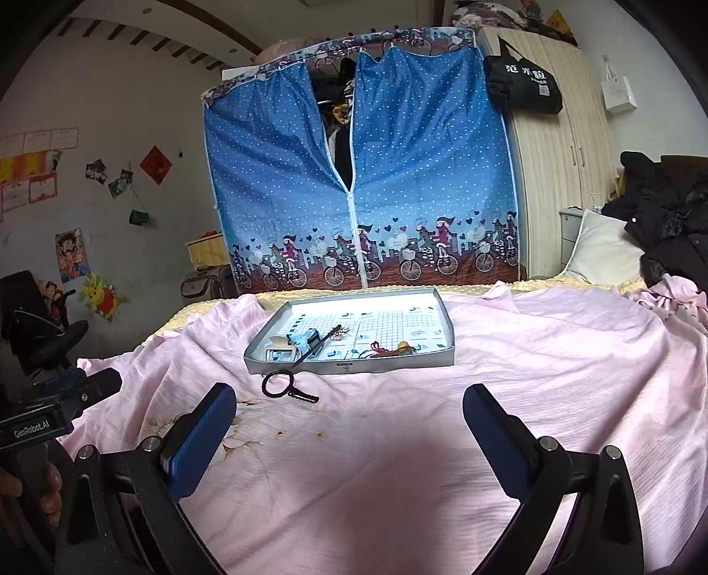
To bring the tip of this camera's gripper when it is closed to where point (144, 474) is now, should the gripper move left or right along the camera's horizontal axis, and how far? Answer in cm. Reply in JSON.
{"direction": "left", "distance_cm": 5.5}

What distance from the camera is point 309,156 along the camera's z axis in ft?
3.658

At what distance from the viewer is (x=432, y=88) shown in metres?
0.866

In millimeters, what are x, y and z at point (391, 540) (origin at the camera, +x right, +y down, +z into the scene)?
(32, 180, 152)

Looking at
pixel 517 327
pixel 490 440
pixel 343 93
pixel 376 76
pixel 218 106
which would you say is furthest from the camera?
pixel 218 106

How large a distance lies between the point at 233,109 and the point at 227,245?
2.612 feet

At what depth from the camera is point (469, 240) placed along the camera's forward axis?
110.3 cm

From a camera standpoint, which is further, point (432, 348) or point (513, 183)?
point (513, 183)

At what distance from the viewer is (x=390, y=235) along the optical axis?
1.163 metres

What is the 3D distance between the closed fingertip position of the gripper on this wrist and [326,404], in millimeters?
232

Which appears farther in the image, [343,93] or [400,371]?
[343,93]

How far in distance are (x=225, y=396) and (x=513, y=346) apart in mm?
409

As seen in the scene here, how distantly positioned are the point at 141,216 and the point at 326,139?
1834 mm

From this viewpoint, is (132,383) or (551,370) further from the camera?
(132,383)

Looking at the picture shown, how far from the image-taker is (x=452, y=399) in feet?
0.965

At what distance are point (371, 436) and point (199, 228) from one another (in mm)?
2934

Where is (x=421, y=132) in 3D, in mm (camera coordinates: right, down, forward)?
(318, -773, 989)

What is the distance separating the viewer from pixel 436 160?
999 mm

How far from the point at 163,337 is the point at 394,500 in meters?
0.725

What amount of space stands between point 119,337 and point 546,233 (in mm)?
2917

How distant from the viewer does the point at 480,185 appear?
3.284ft

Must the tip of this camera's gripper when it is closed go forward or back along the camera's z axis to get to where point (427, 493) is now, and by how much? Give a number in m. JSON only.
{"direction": "forward", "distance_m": 0.059}

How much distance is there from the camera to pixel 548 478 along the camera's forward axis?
0.046 metres

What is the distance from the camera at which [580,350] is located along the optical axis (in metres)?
0.293

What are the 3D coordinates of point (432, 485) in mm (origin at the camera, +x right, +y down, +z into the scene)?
(73, 156, 194)

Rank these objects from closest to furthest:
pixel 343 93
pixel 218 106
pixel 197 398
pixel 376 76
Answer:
pixel 197 398, pixel 376 76, pixel 343 93, pixel 218 106

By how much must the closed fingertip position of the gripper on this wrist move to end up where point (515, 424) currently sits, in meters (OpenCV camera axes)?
(0.052, 0.001, -0.059)
